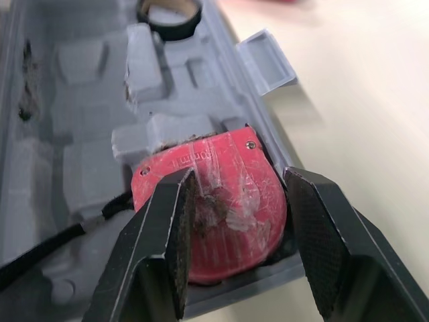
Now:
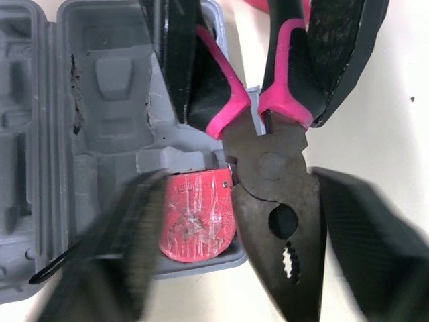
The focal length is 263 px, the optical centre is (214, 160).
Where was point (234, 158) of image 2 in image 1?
moved
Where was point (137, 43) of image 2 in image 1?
[110, 28]
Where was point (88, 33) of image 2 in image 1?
[51, 23]
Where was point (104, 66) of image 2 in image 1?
[69, 52]
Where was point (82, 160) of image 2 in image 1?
[27, 144]
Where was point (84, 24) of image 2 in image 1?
[46, 15]
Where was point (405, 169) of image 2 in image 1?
out of view
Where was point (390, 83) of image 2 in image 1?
[414, 32]
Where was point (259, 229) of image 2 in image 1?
moved
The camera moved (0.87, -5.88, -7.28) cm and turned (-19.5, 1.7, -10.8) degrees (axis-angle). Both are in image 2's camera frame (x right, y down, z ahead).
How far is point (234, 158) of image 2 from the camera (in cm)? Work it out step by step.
In image 1: it moved, so can't triangulate
Estimated depth ≈ 8.5 cm
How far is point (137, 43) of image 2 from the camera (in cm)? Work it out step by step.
In image 1: (110, 28)
Lens distortion: small
With the camera's turn undone = (110, 28) rotated by (19.5, -1.7, 10.8) degrees = (112, -144)
Parallax in y = -144 - 43 = -187 px
Pixels from centre = -144 - 160 = -304 px
Depth = (focal length × move down - pixels from centre × move ahead) / parallax = (263 × (-5.88) - (-304) × (-7.28)) / (-187) = (-1546.44 - 2213.12) / (-187) = -3759.56 / (-187) = 20.1 cm
